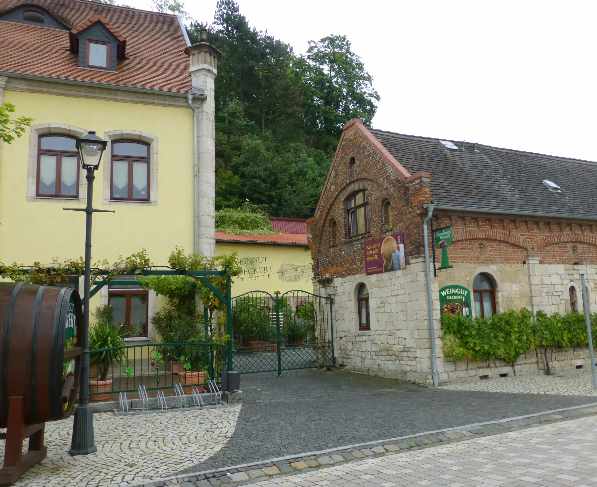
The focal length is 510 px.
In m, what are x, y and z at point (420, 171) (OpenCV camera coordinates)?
(3.14, -1.84, 13.05)

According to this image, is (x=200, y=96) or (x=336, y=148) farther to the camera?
(x=336, y=148)

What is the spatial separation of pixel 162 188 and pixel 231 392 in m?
5.85

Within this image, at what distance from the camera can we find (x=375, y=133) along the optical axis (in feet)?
51.8

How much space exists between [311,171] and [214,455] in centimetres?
3205

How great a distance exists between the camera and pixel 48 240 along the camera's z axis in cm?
1217

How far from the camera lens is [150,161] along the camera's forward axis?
1337 centimetres

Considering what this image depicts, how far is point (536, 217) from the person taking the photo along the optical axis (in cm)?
1438

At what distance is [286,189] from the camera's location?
116 ft

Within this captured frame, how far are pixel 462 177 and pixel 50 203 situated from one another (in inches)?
442

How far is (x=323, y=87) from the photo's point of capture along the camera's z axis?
43.3 m

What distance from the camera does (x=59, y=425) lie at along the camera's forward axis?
827 cm

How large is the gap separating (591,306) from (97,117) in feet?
49.4

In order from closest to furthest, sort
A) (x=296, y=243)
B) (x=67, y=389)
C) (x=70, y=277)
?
(x=67, y=389) → (x=70, y=277) → (x=296, y=243)

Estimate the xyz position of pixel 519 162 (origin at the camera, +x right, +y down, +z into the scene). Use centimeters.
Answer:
(768, -284, 1769)

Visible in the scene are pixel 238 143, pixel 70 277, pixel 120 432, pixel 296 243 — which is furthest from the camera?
pixel 238 143

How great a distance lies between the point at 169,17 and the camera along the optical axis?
58.9ft

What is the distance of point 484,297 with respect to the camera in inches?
538

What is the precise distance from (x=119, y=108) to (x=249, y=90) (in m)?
30.3

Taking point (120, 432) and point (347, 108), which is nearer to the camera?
point (120, 432)

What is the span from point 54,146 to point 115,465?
939 centimetres

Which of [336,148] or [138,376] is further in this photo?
[336,148]

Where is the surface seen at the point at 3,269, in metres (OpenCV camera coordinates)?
(-4.72, 0.42, 8.14)
